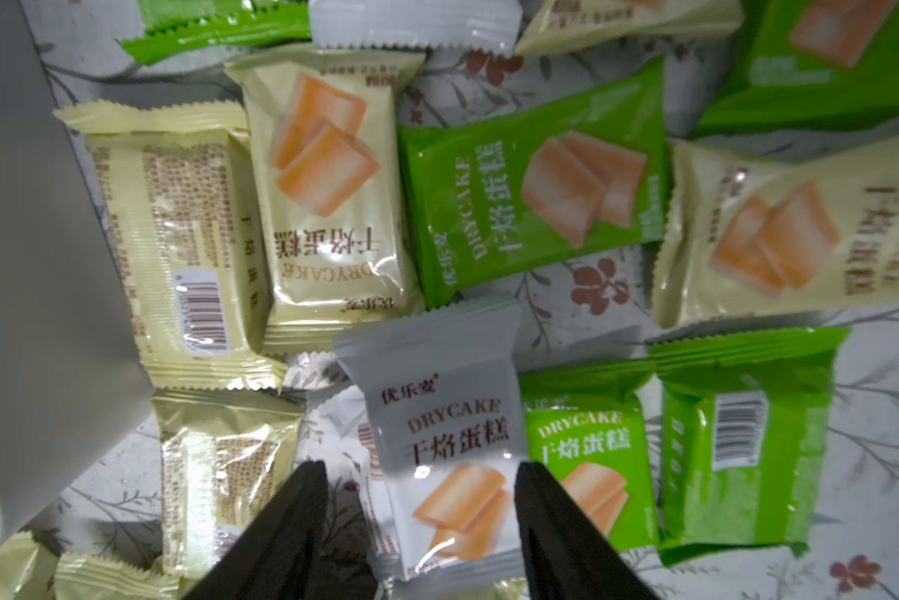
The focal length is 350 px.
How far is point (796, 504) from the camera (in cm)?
11.9
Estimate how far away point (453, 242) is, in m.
0.102
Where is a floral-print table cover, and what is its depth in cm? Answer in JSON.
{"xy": [574, 288], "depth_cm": 12.0}
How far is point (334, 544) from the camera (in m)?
0.152
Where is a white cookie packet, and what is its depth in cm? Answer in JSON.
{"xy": [372, 9], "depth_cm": 8.9}
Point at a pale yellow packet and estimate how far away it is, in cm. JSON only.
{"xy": [173, 164], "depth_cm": 9.8}
